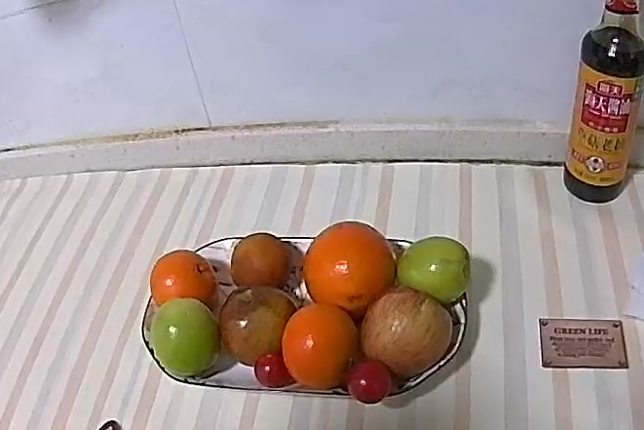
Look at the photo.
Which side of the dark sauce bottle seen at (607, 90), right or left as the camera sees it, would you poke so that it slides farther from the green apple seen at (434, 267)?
left

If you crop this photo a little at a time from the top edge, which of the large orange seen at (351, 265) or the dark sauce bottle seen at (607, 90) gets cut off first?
the dark sauce bottle

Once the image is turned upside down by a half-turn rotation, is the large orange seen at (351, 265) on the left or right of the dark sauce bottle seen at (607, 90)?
right

